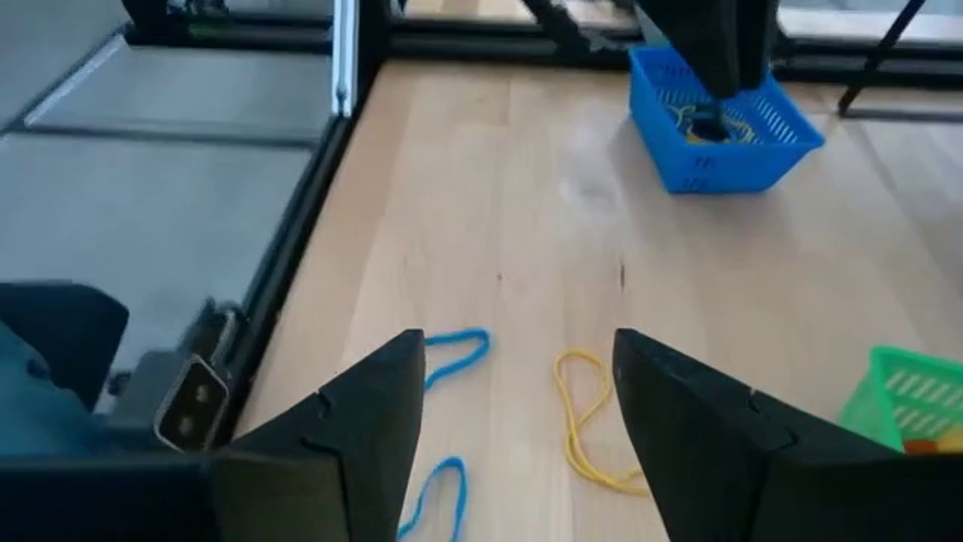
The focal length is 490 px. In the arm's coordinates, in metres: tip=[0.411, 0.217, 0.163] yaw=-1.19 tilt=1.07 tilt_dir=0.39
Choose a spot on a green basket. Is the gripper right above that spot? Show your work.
Green basket: at (927, 378)
Where the gripper would land: (504, 538)
Error right in the image ≈ 0.219 m
Error up in the image ≈ 0.063 m
Image right, in the arm's axes = (cos(yaw), sin(yaw)) = (cos(-1.19), sin(-1.19)) = (0.372, -0.928)
Image up, in the arm's axes = (-sin(yaw), cos(yaw)) = (0.928, 0.372)
Move = error right × image right + error up × image up = 0.219 × (0.372, -0.928) + 0.063 × (0.928, 0.372) = (0.140, -0.180) m
Goal = tip + move = (0.411, 0.217) + (0.140, -0.180) = (0.551, 0.037) m
Distance to move = √(0.140² + (-0.180)²) = 0.228 m
Lined up (within 0.02 m)? 0.228 ≥ 0.02, so no
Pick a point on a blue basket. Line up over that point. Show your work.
Blue basket: at (710, 167)
Where the gripper would land: (504, 538)
Error right in the image ≈ 0.168 m
Error up in the image ≈ 0.250 m
Image right, in the arm's axes = (cos(yaw), sin(yaw)) = (cos(-1.19), sin(-1.19)) = (0.372, -0.928)
Image up, in the arm's axes = (-sin(yaw), cos(yaw)) = (0.928, 0.372)
Move = error right × image right + error up × image up = 0.168 × (0.372, -0.928) + 0.250 × (0.928, 0.372) = (0.294, -0.063) m
Goal = tip + move = (0.411, 0.217) + (0.294, -0.063) = (0.705, 0.154) m
Distance to move = √(0.294² + (-0.063)²) = 0.301 m
Lined up before the move (within 0.02 m)? 0.301 ≥ 0.02, so no
